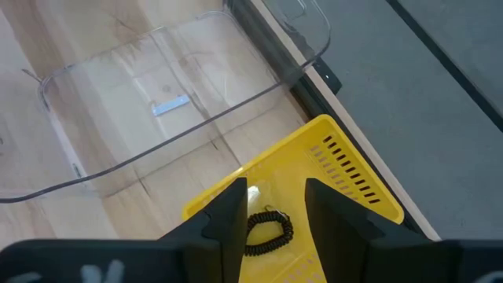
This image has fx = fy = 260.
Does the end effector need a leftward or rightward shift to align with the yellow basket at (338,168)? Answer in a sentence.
To bring the tool in line with the yellow basket at (338,168), nudge it right.

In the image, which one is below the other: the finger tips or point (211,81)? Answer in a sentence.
The finger tips appear below point (211,81) in the image.

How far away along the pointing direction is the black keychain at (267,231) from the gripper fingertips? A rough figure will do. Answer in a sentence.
The approach-axis offset between the TCP and the black keychain at (267,231) is 10cm.

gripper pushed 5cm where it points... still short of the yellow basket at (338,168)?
yes

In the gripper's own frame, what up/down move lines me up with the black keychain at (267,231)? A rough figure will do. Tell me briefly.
Move the gripper 11cm down.

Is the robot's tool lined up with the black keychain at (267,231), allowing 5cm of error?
no

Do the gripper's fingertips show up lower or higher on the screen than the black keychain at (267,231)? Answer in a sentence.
The gripper's fingertips are higher in the image.

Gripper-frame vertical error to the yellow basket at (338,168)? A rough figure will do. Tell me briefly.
You'd move 5cm down.

